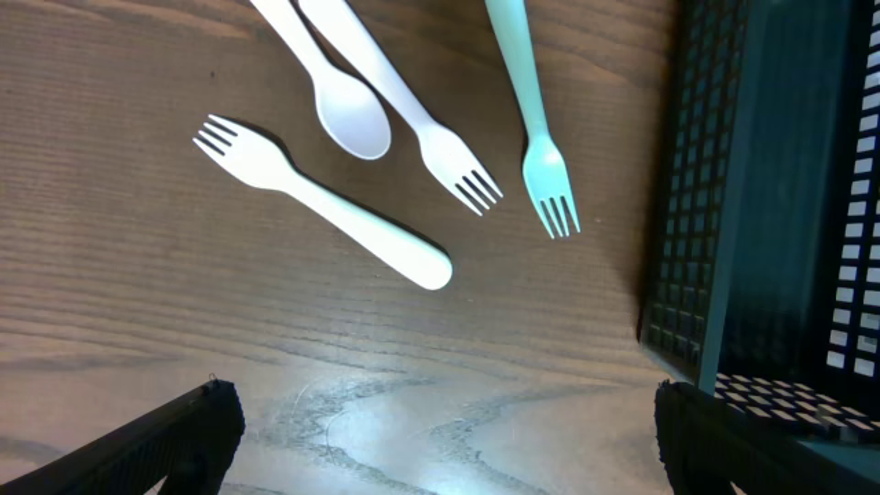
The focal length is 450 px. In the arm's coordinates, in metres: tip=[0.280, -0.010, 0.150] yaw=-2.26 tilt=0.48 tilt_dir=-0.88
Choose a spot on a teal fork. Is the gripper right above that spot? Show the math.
Teal fork: at (545, 173)
Spot straight below the gripper: (411, 311)
Error right in the picture ≈ 0.076 m
Error up in the picture ≈ 0.081 m
Picture right, in the arm's axes = (cos(yaw), sin(yaw)) = (cos(-2.26), sin(-2.26)) = (-0.636, -0.772)
Picture up, in the arm's axes = (-sin(yaw), cos(yaw)) = (0.772, -0.636)
Move = error right × picture right + error up × picture up = 0.076 × (-0.636, -0.772) + 0.081 × (0.772, -0.636) = (0.014, -0.110) m
New position = tip + move = (0.280, -0.010) + (0.014, -0.110) = (0.294, -0.120) m
Length of the move = √(0.014² + (-0.110)²) = 0.111 m
Lined up (within 0.02 m)? 0.111 ≥ 0.02, so no
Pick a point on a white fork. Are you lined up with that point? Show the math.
White fork: at (242, 151)
Spot straight below the gripper: (411, 311)
Error right in the picture ≈ -0.093 m
Error up in the picture ≈ 0.088 m
Picture right, in the arm's axes = (cos(yaw), sin(yaw)) = (cos(-2.26), sin(-2.26)) = (-0.636, -0.772)
Picture up, in the arm's axes = (-sin(yaw), cos(yaw)) = (0.772, -0.636)
Move = error right × picture right + error up × picture up = -0.093 × (-0.636, -0.772) + 0.088 × (0.772, -0.636) = (0.127, 0.016) m
New position = tip + move = (0.280, -0.010) + (0.127, 0.016) = (0.407, 0.006) m
Length of the move = √(0.127² + 0.016²) = 0.128 m
Lined up (within 0.02 m)? 0.128 ≥ 0.02, so no
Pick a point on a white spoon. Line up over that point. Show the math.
White spoon: at (352, 117)
Spot straight below the gripper: (411, 311)
Error right in the picture ≈ -0.034 m
Error up in the picture ≈ 0.108 m
Picture right, in the arm's axes = (cos(yaw), sin(yaw)) = (cos(-2.26), sin(-2.26)) = (-0.636, -0.772)
Picture up, in the arm's axes = (-sin(yaw), cos(yaw)) = (0.772, -0.636)
Move = error right × picture right + error up × picture up = -0.034 × (-0.636, -0.772) + 0.108 × (0.772, -0.636) = (0.105, -0.042) m
New position = tip + move = (0.280, -0.010) + (0.105, -0.042) = (0.385, -0.052) m
Length of the move = √(0.105² + (-0.042)²) = 0.113 m
Already lined up (within 0.02 m)? 0.113 ≥ 0.02, so no
